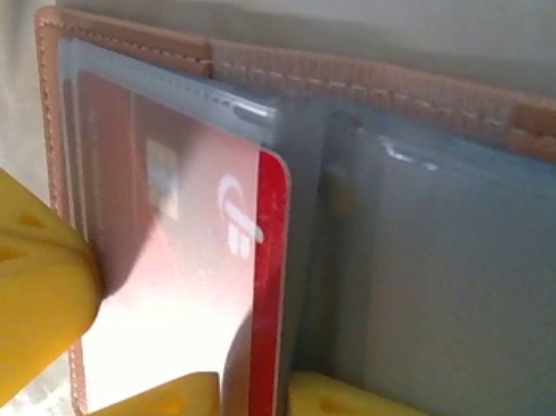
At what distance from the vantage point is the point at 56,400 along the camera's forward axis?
18.5cm

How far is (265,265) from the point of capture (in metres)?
0.087

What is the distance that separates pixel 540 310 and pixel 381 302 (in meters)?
0.021

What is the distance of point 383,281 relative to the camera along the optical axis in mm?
83

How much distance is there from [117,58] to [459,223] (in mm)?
66

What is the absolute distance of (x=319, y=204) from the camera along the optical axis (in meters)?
0.087

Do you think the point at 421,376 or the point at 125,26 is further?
the point at 125,26

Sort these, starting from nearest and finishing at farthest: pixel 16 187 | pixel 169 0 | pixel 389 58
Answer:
pixel 389 58 < pixel 169 0 < pixel 16 187

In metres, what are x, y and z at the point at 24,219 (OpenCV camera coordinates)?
(-0.050, 0.002, 0.121)

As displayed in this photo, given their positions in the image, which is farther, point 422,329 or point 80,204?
point 80,204

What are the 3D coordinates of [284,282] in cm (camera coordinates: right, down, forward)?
(0.1, 1.0, 8.6)

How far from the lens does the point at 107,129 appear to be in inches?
4.58

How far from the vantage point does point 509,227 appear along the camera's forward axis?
0.070 metres

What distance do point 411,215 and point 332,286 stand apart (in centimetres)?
1.8

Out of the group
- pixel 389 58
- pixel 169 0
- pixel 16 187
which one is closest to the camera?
pixel 389 58

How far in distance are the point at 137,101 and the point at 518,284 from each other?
68 millimetres

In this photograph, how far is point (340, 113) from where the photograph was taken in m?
0.081

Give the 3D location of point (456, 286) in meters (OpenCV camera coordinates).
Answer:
(0.021, 0.009, 0.076)

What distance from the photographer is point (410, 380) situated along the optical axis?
3.33 inches

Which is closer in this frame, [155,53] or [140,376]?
[155,53]

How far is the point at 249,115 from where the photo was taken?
8.7 centimetres

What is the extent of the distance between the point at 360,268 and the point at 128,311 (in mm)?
63
